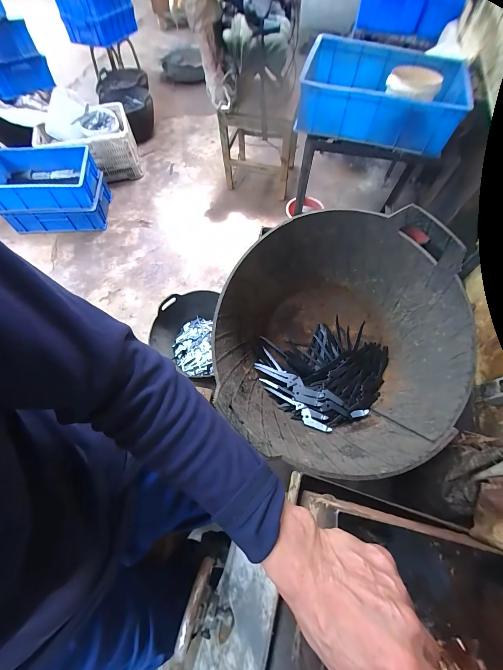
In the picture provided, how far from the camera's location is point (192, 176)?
6.639ft

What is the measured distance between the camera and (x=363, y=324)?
0.62 m

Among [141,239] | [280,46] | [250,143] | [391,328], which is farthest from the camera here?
[250,143]

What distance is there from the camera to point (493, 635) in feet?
1.10

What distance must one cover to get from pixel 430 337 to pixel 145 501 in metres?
0.53

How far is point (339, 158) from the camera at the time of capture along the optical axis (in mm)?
1821

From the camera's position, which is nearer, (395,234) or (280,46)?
(395,234)

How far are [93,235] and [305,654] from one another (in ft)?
6.83

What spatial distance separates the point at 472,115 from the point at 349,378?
1318 millimetres

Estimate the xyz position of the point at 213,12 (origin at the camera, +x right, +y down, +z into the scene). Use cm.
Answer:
(-15.3, -129.5, 106.8)

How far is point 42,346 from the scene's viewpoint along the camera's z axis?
16.4 centimetres

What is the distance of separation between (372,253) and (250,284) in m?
0.24

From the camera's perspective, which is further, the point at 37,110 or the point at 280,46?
the point at 37,110

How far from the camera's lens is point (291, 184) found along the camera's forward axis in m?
2.04

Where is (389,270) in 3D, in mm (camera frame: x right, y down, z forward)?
(271, -127, 523)

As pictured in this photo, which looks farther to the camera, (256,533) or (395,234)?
(395,234)

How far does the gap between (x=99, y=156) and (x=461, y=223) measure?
2181 mm

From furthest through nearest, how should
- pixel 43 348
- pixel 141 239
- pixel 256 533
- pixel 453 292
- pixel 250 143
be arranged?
pixel 250 143 → pixel 141 239 → pixel 453 292 → pixel 256 533 → pixel 43 348

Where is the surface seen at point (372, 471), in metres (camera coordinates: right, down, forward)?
(0.172, 0.194, 0.379)

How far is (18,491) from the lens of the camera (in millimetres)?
182

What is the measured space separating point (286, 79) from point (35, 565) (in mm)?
2118

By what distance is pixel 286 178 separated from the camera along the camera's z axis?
1697 millimetres

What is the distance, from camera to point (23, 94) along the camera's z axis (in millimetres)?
1797
